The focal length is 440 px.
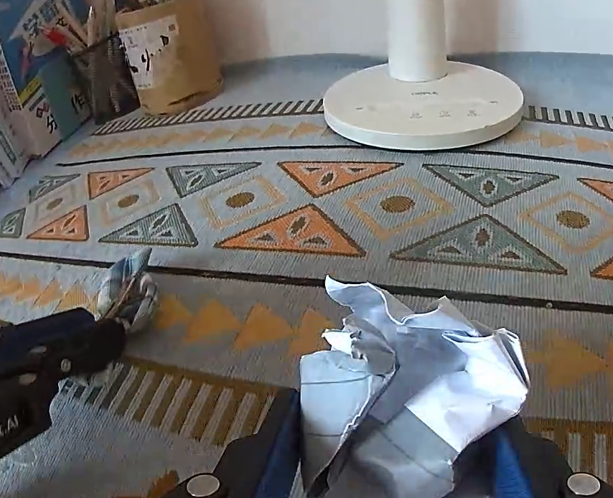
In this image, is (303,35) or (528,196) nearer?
(528,196)

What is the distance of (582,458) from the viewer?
0.397 ft

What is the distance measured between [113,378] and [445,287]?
166 millimetres

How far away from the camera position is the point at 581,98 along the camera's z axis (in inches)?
12.67

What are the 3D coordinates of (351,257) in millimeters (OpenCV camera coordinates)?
(23, 5, 224)

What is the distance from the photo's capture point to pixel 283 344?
191mm

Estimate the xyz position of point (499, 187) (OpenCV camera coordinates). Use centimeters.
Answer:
(11.4, -3.8, 24.5)

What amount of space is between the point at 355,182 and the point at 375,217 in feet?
0.13

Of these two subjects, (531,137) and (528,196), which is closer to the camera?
(528,196)

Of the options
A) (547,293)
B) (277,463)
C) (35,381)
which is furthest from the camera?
(547,293)

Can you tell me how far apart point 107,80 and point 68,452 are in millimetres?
436

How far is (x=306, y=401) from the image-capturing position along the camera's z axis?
105 millimetres

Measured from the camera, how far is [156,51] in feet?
1.29

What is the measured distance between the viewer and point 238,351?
19.3 centimetres

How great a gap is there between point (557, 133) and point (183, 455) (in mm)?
315

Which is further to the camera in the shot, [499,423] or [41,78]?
[41,78]

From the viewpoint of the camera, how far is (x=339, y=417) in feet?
0.32

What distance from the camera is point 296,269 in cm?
22.6

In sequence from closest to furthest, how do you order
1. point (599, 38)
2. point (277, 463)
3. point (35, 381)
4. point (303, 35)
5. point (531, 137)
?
point (277, 463)
point (35, 381)
point (531, 137)
point (599, 38)
point (303, 35)

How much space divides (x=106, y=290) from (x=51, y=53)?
40.4cm

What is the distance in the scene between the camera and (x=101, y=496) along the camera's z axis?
0.15 metres

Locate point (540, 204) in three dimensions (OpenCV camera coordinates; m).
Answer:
(0.133, -0.028, 0.228)

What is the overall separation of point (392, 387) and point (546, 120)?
0.29m
